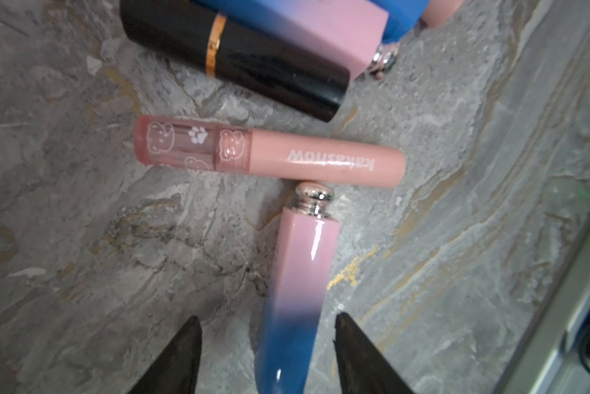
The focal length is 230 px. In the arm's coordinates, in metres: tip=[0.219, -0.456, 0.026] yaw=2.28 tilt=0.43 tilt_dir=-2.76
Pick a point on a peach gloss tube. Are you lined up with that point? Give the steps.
Peach gloss tube: at (301, 157)
Where the gripper would land: (268, 323)
Error right in the picture ~ 0.011 m
Error up in the picture ~ 0.064 m
Picture right, in the arm's axes = (cos(yaw), sin(yaw)) = (cos(2.28), sin(2.28)) = (-0.651, 0.759)
Picture up, in the arm's axes = (-sin(yaw), cos(yaw)) = (-0.759, -0.651)
Move = error right * picture right + error up * picture up = 0.011 * (-0.651, 0.759) + 0.064 * (-0.759, -0.651) = (-0.056, -0.033) m
New position = tip + move = (0.219, -0.456) + (-0.056, -0.033) = (0.163, -0.489) m
Distance to move = sqrt((-0.056)**2 + (-0.033)**2) = 0.065 m
Lined up (within 0.02 m)? 0.065 >= 0.02, so no
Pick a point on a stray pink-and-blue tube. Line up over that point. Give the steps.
Stray pink-and-blue tube: at (301, 268)
Where the gripper would land: (268, 323)
Error right in the picture ~ 0.012 m
Error up in the picture ~ 0.024 m
Picture right, in the arm's axes = (cos(yaw), sin(yaw)) = (cos(2.28), sin(2.28)) = (-0.651, 0.759)
Picture up, in the arm's axes = (-sin(yaw), cos(yaw)) = (-0.759, -0.651)
Move = error right * picture right + error up * picture up = 0.012 * (-0.651, 0.759) + 0.024 * (-0.759, -0.651) = (-0.026, -0.007) m
New position = tip + move = (0.219, -0.456) + (-0.026, -0.007) = (0.193, -0.463) m
Distance to move = sqrt((-0.026)**2 + (-0.007)**2) = 0.027 m
Lined up to begin with (within 0.02 m)? 0.027 >= 0.02, so no
